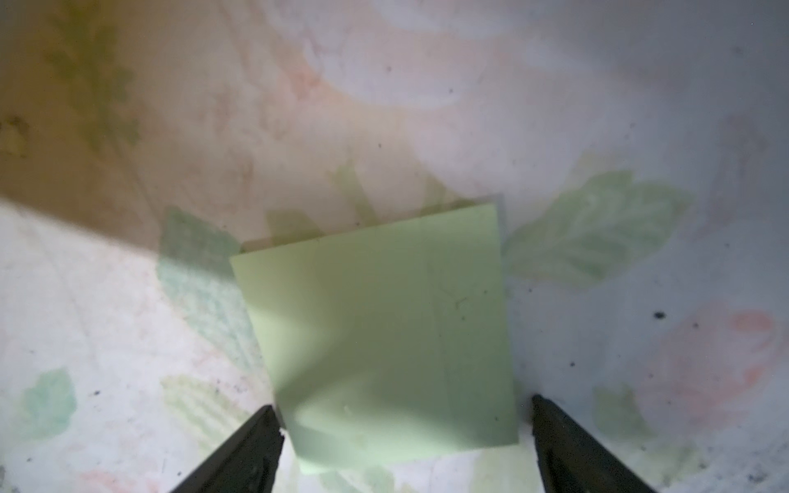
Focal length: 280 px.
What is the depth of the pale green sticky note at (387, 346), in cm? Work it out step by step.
Actual size: about 8.0 cm
Edge pixels: (267, 371), (506, 322)
Size in pixels = sqrt((506 - 267)^2 + (371 - 322)^2) = 244 px
Distance = focal length * actual size / size in pixels = 280 * 8.0 / 244 = 9.2 cm
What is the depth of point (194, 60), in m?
0.073
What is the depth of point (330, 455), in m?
0.100
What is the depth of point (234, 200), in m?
0.081
